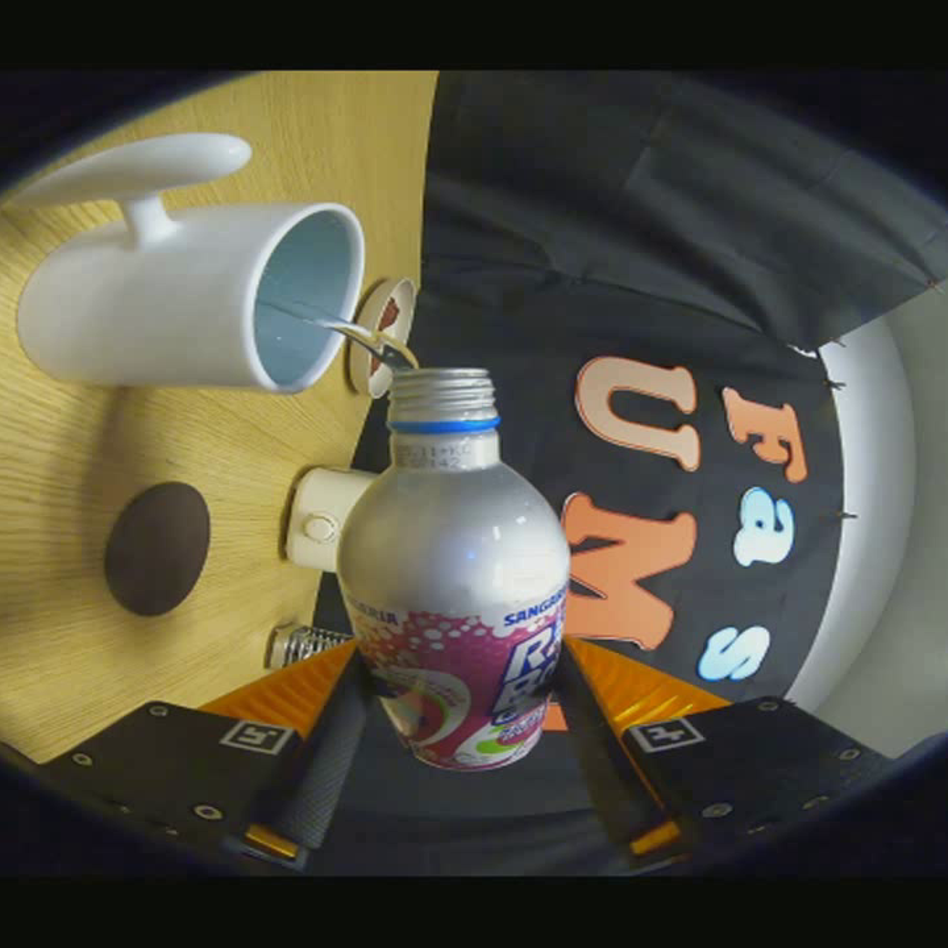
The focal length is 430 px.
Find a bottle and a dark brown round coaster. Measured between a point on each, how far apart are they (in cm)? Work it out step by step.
Bottle: at (454, 548), depth ≈ 9.6 cm
Dark brown round coaster: at (161, 531), depth ≈ 22.0 cm
Difference in the image plane ≈ 18.0 cm
Depth difference = 22.0 - 9.6 = 12.4 cm
Distance = √(difference in the image plane² + depth difference²) = √(18.0² + 12.4²) = 21.9 cm
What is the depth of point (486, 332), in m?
0.813
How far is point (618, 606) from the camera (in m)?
0.759
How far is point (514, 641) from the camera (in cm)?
10.3
